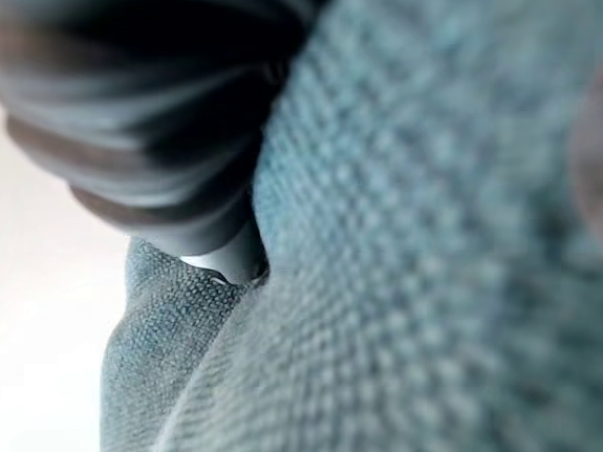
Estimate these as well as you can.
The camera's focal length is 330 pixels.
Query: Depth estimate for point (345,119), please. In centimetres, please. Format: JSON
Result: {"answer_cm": 5.6}
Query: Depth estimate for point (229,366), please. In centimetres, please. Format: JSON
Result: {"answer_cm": 7.9}
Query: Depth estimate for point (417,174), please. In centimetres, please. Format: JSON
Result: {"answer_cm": 4.9}
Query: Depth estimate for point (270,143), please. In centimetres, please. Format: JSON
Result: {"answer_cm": 6.9}
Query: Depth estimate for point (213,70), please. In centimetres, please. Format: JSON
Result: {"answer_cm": 5.2}
